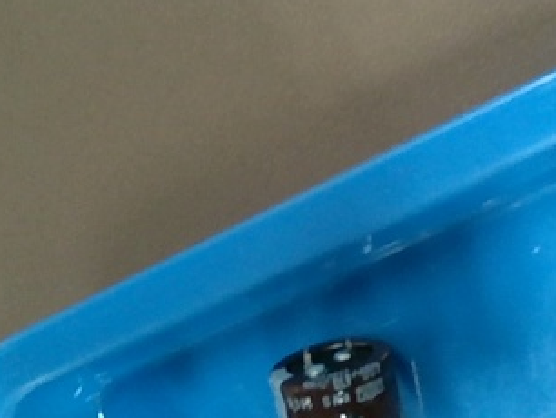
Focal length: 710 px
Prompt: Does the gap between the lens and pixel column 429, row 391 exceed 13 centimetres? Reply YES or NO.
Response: YES

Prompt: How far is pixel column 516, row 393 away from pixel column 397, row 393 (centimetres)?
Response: ~3 centimetres

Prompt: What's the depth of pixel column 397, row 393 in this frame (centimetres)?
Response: ~16 centimetres

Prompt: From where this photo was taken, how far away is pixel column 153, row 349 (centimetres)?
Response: ~19 centimetres

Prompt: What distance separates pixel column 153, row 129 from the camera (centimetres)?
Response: ~19 centimetres

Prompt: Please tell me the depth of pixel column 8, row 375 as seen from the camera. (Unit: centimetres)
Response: ~18 centimetres

